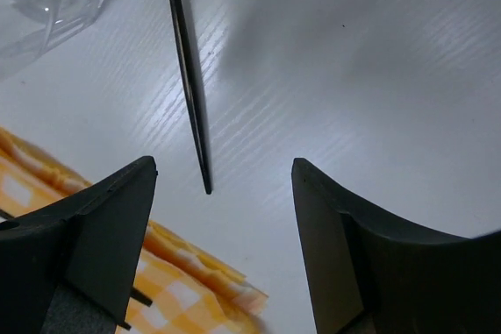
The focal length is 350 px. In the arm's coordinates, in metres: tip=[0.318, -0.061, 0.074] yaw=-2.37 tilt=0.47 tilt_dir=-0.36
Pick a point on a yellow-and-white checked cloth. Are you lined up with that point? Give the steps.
Yellow-and-white checked cloth: at (199, 296)
Spot straight below the gripper: (247, 112)
Error right in the image ≈ -0.035 m
Error up in the image ≈ -0.160 m
Image right, in the arm's axes = (cos(yaw), sin(yaw)) = (cos(-2.37), sin(-2.37)) = (-0.717, -0.697)
Image up, in the arm's axes = (-sin(yaw), cos(yaw)) = (0.697, -0.717)
Move = error right · image right + error up · image up = -0.035 · (-0.717, -0.697) + (-0.160) · (0.697, -0.717) = (-0.086, 0.139) m
Target = tip + move = (0.318, -0.061) + (-0.086, 0.139) = (0.232, 0.078) m
Length of the move = √((-0.086)² + 0.139²) = 0.163 m
Lined up (within 0.02 m)? 0.163 ≥ 0.02, so no
